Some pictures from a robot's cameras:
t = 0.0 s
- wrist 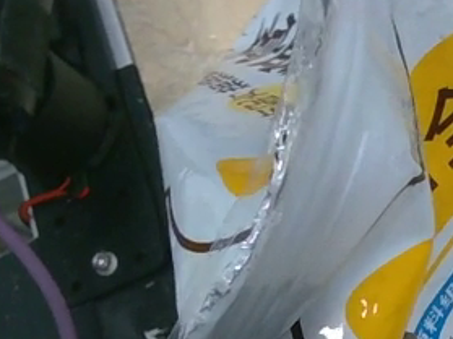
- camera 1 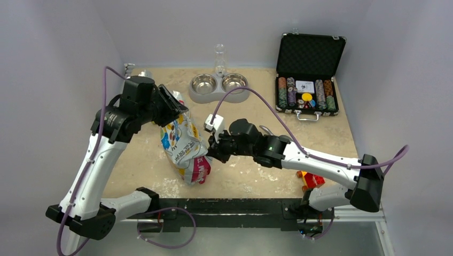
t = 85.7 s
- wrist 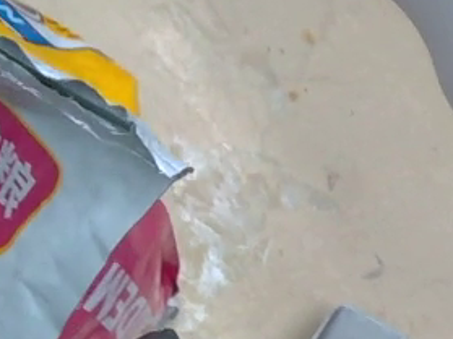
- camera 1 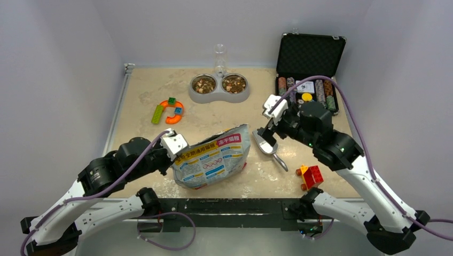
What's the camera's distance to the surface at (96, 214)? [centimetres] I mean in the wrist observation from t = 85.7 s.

18.7 cm

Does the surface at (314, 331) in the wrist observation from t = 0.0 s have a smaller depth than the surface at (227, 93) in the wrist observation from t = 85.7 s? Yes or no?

Yes

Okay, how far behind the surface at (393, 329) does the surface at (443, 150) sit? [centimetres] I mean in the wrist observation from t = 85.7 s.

8.9 cm

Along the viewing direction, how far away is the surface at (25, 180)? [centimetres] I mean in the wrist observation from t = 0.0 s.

43.9 cm

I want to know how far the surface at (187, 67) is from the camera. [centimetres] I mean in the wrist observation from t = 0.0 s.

44.5 cm

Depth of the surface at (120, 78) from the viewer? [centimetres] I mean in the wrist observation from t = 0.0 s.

45.6 cm

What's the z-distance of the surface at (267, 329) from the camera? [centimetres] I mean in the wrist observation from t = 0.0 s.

11.0 cm

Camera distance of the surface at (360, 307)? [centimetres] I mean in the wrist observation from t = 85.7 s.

46.4 cm

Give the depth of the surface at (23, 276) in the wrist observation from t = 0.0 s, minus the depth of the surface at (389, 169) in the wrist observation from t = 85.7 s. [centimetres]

-7.3 cm

